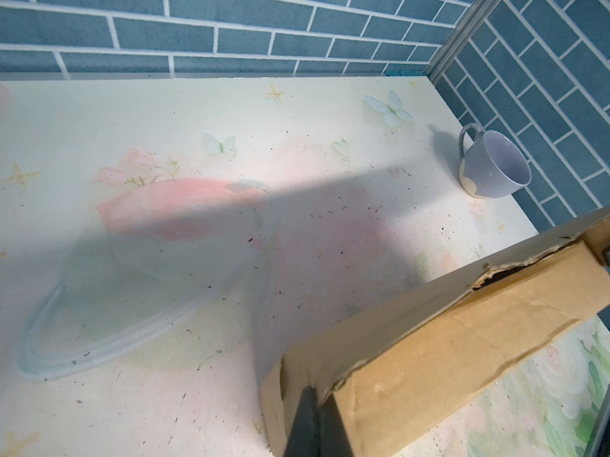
0.28 m — is the pale purple cup near [491, 166] closer than that to the camera?
A) Yes
B) No
B
Estimate how far the pale purple cup near [491, 166] lies from point [275, 87] in the physical scene.
A) 0.397 m
B) 0.212 m
A
In this picture, how far from the camera is point [235, 300]?
A) 0.274 m
B) 0.164 m
C) 0.098 m
A
How far does point [119, 291] lie from the point of view of this shot?
A) 0.244 m
B) 0.155 m
C) 0.602 m
D) 0.383 m
A
Need depth of point [65, 299] from the camera.
A) 0.555 m
B) 0.865 m
C) 0.356 m
D) 0.229 m
D
Point [235, 300] is how far from point [229, 215]?
A) 0.172 m
B) 0.304 m
C) 0.538 m
D) 0.097 m
D
